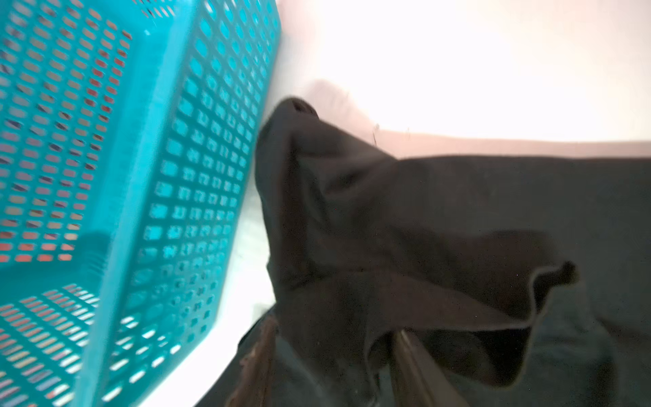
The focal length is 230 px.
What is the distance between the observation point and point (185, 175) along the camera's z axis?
124 mm

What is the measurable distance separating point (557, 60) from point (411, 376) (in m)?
0.194

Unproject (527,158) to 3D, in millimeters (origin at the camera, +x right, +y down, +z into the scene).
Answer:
(113, -22, 127)

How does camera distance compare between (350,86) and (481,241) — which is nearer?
(481,241)

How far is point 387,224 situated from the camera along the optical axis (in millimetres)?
140

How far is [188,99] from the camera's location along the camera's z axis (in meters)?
0.114

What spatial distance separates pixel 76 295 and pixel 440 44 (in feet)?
1.274

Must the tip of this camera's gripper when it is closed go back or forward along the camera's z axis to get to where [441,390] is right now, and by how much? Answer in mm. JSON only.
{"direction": "back", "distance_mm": 35}

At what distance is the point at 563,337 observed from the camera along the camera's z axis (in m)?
0.112

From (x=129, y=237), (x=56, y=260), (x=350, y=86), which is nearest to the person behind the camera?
(x=129, y=237)

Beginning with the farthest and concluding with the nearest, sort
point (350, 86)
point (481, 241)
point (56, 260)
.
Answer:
point (56, 260) → point (350, 86) → point (481, 241)

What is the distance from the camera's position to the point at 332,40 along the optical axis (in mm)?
198

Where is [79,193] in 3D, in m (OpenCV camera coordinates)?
(-0.265, -0.007, 0.245)

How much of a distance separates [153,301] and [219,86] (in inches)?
4.68

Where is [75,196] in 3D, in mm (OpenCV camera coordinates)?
(-267, -4, 242)

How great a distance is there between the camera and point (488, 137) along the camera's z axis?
0.492 ft

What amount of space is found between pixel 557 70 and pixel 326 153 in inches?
6.03

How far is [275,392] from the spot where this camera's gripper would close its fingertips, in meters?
0.069

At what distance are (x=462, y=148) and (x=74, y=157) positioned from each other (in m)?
0.365

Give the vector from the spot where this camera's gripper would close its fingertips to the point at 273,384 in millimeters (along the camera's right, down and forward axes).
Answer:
(-29, 46, 34)

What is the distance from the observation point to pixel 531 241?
0.122 meters

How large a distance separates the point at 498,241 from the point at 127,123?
14.63 inches

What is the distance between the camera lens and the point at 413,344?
0.246ft

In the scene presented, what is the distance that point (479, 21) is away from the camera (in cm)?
16.2

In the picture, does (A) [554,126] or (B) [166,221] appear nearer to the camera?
(B) [166,221]

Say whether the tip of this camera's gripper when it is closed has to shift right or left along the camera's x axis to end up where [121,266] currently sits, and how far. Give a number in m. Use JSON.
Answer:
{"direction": "left", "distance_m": 0.087}

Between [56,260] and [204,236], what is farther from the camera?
[56,260]
